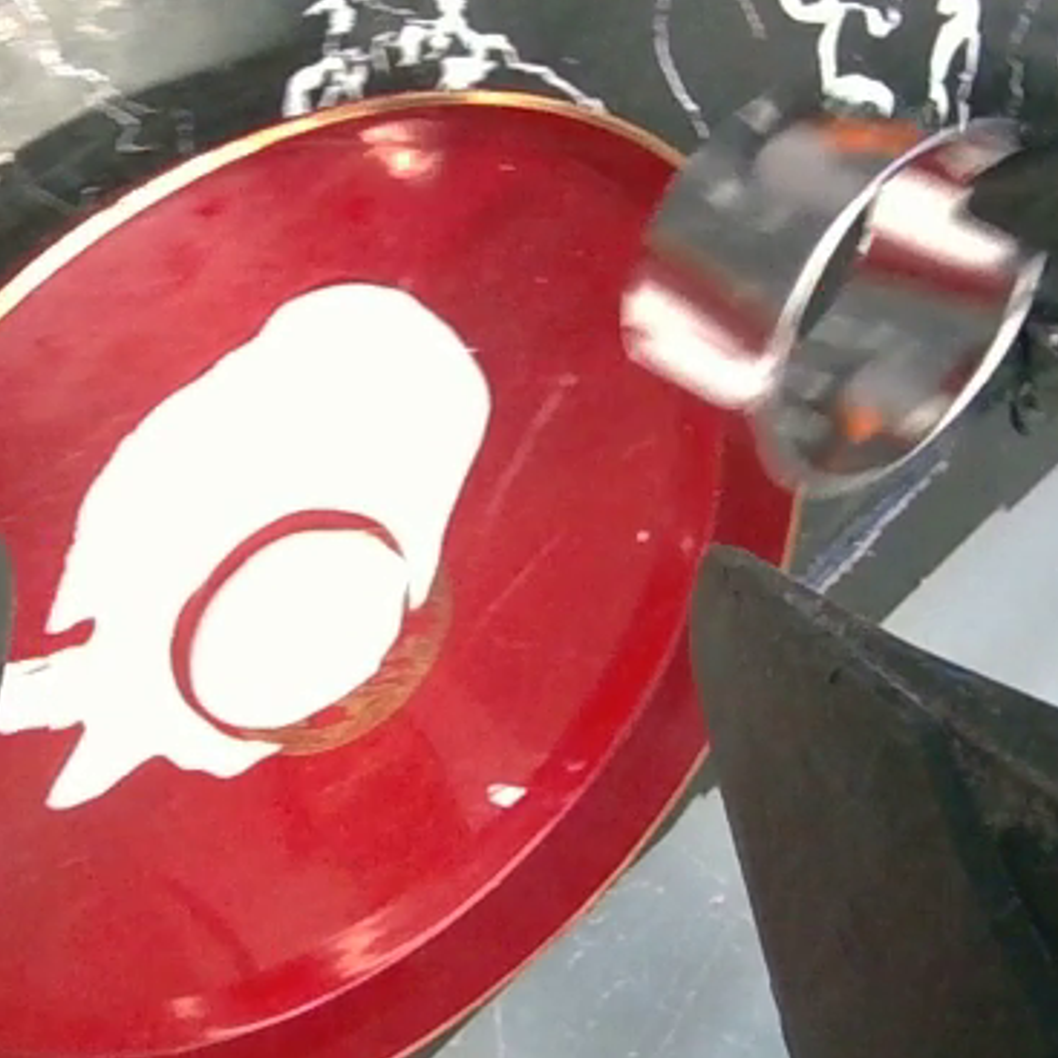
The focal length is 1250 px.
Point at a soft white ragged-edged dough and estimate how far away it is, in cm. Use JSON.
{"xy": [318, 407], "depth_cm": 29.6}
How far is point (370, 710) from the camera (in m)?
0.352
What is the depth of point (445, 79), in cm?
28.6
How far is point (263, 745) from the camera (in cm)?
33.5
